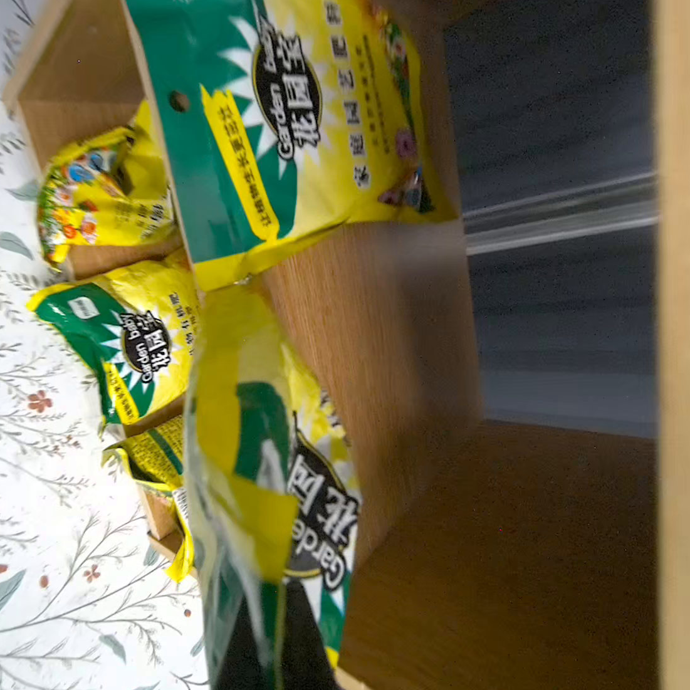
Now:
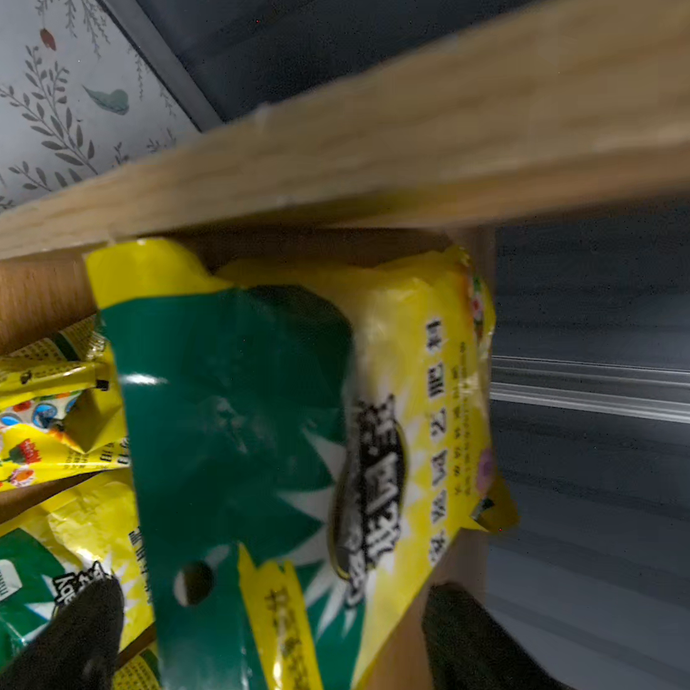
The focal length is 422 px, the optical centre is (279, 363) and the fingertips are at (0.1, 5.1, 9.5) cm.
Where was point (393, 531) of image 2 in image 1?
[314, 133]
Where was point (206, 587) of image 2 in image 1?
[184, 104]
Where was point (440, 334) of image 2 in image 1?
[338, 15]
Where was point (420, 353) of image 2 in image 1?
[320, 19]
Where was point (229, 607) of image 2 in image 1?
[199, 118]
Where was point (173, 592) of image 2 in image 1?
[167, 104]
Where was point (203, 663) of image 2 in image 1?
[187, 149]
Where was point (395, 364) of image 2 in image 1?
[297, 14]
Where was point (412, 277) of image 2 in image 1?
out of view
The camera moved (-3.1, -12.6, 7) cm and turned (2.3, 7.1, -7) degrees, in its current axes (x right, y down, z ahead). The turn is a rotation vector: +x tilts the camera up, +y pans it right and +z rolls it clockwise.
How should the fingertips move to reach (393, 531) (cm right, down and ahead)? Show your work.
In image 1: (314, 133)
Lens distortion: small, but non-square pixels can throw off triangulation
Depth ≈ 11.7 cm
Right of the camera ≈ 3.2 cm
Down from the camera ≈ 4.3 cm
Offset = (right, down, depth) - fingertips = (3.2, 4.3, 11.7) - (0.1, 5.1, 9.5) = (3.1, -0.8, 2.2) cm
Between the fingers? no
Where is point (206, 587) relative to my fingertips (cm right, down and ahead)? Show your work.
In image 1: (184, 104)
Lens distortion: small, but non-square pixels can throw off triangulation
Depth ≈ 8.1 cm
Right of the camera ≈ -1.4 cm
Down from the camera ≈ 4.0 cm
Offset = (right, down, depth) - fingertips = (-1.4, 4.0, 8.1) - (0.1, 5.1, 9.5) = (-1.5, -1.1, -1.4) cm
Between the fingers? maybe
